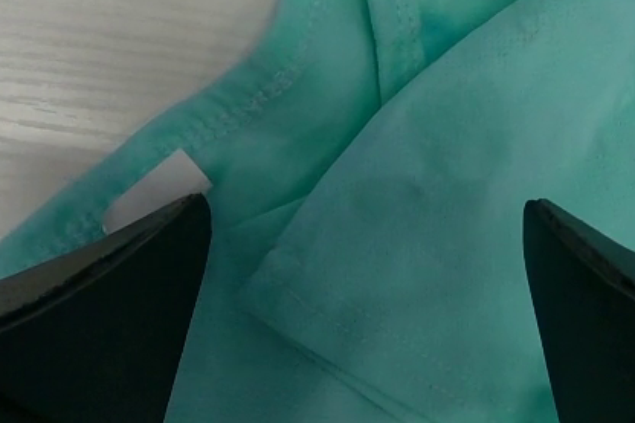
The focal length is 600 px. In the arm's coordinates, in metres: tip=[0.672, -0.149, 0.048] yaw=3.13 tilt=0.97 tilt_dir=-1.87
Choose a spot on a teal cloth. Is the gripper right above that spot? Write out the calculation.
Teal cloth: at (473, 52)
Where the gripper would land: (356, 205)
Gap right in the image ≈ 0.030 m
Gap up in the image ≈ 0.041 m
Image right, in the arm's axes = (cos(yaw), sin(yaw)) = (cos(3.13), sin(3.13)) = (-1.000, 0.012)
Image up, in the arm's axes = (-sin(yaw), cos(yaw)) = (-0.012, -1.000)
Move = gap right * image right + gap up * image up = 0.030 * (-1.000, 0.012) + 0.041 * (-0.012, -1.000) = (-0.030, -0.041) m
Goal = tip + move = (0.672, -0.149) + (-0.030, -0.041) = (0.642, -0.190) m
Length of the move = sqrt((-0.030)^2 + (-0.041)^2) = 0.051 m
Lined up (within 0.02 m)? 0.051 >= 0.02, so no
